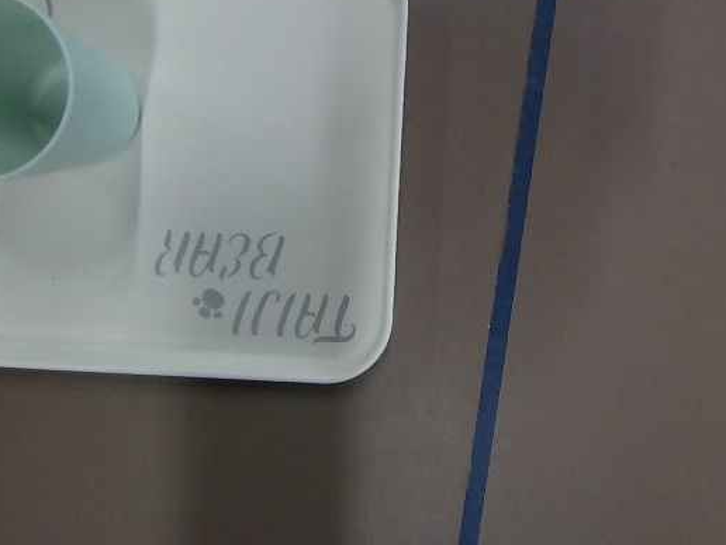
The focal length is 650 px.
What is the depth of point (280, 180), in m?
0.339
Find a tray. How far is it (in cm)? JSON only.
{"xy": [276, 80], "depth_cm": 33.8}
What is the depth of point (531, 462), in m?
0.348
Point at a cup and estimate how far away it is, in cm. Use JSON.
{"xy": [49, 102], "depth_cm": 33.4}
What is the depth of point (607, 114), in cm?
34.4
